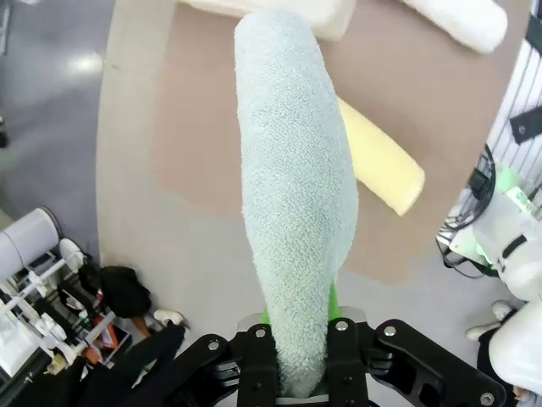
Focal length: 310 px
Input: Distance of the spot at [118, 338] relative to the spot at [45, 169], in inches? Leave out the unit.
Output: 68.8
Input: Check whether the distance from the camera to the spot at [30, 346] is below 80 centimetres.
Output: No.
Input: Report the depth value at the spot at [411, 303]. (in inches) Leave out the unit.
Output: 61.7
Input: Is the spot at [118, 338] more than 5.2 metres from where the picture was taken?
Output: No.
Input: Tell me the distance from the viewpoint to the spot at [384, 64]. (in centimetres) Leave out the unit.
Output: 42.2
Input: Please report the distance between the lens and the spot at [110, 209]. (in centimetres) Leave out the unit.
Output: 198.1
